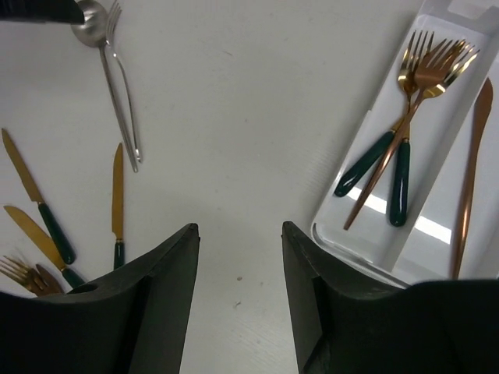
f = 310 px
What is the camera-frame offset (left/right, up/down, forward/back) of the copper fork at pixel column 437, row 72 relative to the gold knife at pixel column 117, row 220?
right 33.9 centimeters, up 15.1 centimeters and back 5.6 centimeters
Down or up: in the picture, where is the tray at pixel column 411, row 253 compared with the copper fork at pixel column 437, row 72?
down
Which direction, right or left, would a robot push the gold knife at pixel column 117, row 220 to get it to the tray at pixel column 411, row 253?
right
